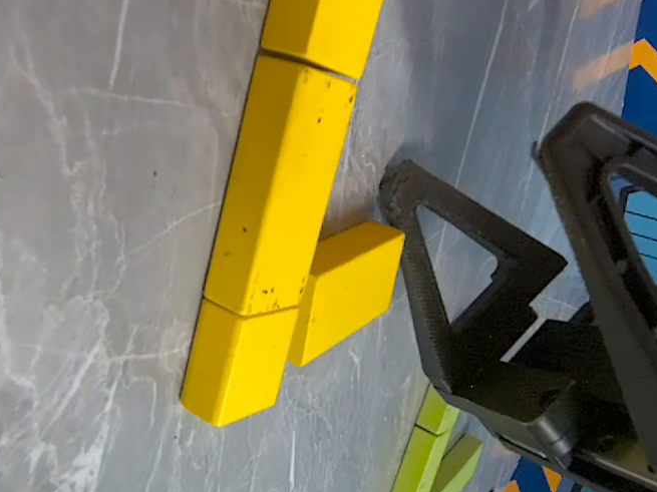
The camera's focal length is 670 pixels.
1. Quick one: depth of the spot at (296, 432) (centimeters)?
Around 25.8 cm.
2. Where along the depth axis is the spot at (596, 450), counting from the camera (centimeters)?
Around 21.6 cm.
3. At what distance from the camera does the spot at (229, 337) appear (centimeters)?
Around 17.4 cm.
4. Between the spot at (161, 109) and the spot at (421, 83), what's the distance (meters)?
Around 0.134 m.
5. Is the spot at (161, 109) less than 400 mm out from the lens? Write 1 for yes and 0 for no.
1
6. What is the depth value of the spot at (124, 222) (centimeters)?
Around 14.4 cm.
